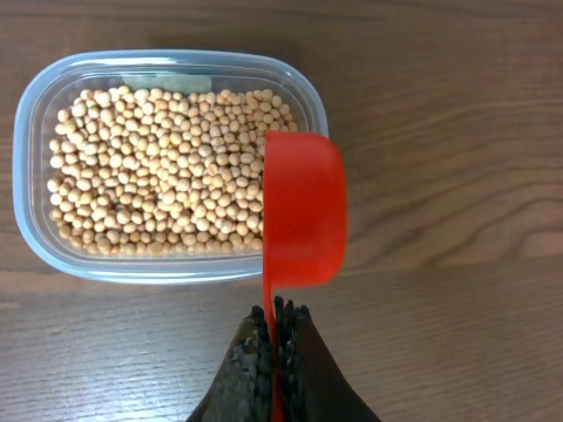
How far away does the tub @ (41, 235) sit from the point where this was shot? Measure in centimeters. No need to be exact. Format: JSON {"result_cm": 18}
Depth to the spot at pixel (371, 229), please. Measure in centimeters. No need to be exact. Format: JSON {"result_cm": 29}
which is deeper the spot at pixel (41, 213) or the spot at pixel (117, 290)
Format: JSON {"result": "spot at pixel (117, 290)"}
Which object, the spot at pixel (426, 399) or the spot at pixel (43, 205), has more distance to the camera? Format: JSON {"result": "spot at pixel (426, 399)"}
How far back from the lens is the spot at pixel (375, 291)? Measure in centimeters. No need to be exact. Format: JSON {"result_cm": 28}
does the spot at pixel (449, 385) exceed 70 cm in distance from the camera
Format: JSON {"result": false}
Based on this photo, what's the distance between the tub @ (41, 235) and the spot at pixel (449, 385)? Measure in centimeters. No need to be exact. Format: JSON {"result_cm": 29}
